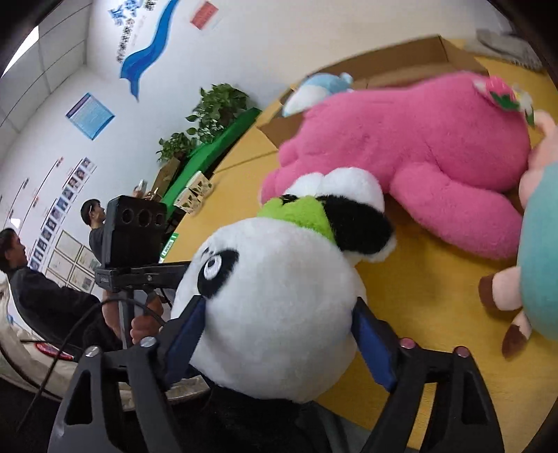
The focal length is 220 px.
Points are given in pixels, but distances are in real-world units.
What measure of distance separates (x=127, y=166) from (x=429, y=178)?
8.666 feet

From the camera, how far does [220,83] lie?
3.809ft

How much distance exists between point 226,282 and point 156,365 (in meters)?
0.054

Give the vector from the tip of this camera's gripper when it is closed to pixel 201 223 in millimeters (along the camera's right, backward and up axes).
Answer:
(-201, -420, 86)

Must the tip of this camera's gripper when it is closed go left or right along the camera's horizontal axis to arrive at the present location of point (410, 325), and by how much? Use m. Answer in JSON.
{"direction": "right", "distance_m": 0.104}

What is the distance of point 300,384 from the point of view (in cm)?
10.3

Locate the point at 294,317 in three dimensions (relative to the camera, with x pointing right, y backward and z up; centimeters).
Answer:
(0.9, -9.8, -3.6)

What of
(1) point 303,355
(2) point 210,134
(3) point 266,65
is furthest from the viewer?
(2) point 210,134

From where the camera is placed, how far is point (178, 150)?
1.969 m

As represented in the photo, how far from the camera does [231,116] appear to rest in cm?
124.1

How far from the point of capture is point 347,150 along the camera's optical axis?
0.166 m

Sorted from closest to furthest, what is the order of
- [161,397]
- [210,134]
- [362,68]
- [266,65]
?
[161,397] → [362,68] → [266,65] → [210,134]

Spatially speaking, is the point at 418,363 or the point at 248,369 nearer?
the point at 418,363

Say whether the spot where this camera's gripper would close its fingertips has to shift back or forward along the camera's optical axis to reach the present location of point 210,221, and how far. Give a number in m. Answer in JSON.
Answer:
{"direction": "forward", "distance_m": 0.377}

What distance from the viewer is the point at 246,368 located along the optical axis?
0.101m

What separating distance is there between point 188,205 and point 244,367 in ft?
1.959

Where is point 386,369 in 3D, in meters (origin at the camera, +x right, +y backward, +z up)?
(0.044, -0.067, -0.051)

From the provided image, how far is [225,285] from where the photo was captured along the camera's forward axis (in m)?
0.105

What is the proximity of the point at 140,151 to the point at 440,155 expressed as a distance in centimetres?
264.3

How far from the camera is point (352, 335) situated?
0.110 m

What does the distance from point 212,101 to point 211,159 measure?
1.398ft

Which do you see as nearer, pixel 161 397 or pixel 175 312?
pixel 161 397

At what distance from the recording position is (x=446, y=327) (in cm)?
11.6

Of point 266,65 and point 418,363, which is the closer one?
point 418,363

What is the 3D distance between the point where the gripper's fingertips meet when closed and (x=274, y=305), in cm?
3.1

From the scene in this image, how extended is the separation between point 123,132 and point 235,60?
1.665 m

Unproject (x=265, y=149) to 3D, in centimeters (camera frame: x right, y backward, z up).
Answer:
(-2.9, -54.5, 24.9)
